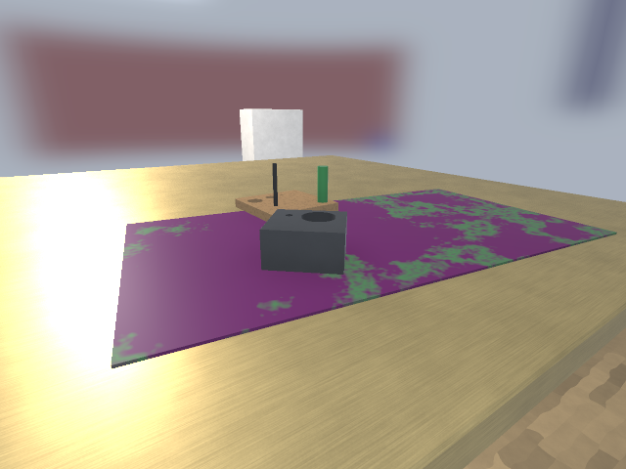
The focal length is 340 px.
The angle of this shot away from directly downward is 71 deg.
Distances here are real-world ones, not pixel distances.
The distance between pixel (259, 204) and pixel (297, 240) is 19.1 centimeters.
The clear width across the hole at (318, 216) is 3.3 centimeters.
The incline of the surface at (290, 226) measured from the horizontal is 1 deg.
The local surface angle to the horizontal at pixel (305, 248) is 90 deg.
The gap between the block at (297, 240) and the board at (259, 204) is 6.4 centimeters.
